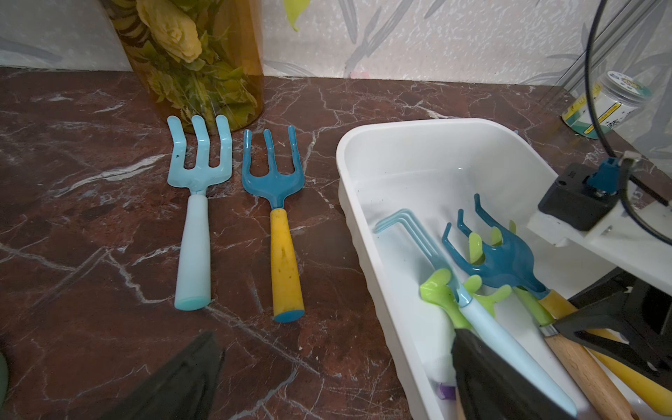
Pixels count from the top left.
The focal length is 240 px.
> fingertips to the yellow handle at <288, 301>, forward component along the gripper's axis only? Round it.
Approximately 8 cm.
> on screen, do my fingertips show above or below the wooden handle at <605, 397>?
The fingertips appear above the wooden handle at <605, 397> in the camera image.
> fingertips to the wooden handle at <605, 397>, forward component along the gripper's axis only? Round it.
Approximately 5 cm.
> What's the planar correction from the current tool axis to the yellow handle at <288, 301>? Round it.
It's 4 cm left and 6 cm down.
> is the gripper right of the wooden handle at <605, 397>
No.
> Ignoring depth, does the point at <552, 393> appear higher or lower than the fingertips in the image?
The point at <552, 393> is lower in the image.
